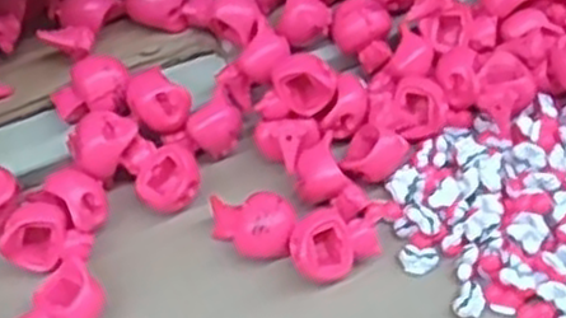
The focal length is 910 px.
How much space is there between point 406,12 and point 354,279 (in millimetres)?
123

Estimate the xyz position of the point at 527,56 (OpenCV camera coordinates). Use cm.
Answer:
(10.1, -4.2, 37.6)

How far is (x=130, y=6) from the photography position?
38.4cm

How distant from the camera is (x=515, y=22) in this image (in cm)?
39.0

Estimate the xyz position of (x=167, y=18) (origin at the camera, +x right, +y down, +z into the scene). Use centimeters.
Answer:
(-4.8, -5.9, 38.3)

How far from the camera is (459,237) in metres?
0.347

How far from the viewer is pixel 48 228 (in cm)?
34.1

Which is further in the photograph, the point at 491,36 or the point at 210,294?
the point at 491,36

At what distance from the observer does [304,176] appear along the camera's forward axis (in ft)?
1.155

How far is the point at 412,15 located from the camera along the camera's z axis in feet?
1.272

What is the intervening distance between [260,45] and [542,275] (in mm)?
142

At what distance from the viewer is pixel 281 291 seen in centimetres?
34.3

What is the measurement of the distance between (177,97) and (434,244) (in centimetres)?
11.4

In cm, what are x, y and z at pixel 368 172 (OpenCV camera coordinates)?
(3.4, 0.5, 35.9)

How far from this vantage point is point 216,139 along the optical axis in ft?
1.202

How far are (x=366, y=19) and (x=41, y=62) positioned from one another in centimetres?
13.7

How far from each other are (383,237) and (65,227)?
0.121 meters

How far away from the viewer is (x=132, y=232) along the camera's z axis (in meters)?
0.357

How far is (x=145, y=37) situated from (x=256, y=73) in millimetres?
54

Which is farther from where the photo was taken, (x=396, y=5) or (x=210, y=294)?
(x=396, y=5)

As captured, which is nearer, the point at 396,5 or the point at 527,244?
the point at 527,244
